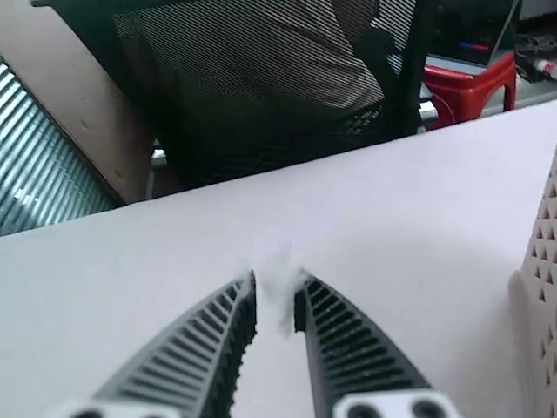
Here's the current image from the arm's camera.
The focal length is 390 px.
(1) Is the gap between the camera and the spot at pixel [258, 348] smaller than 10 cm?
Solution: no
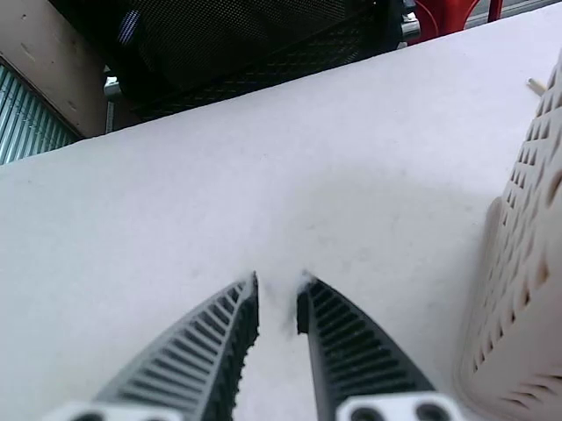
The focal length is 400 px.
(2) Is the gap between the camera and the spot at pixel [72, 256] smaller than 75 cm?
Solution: yes
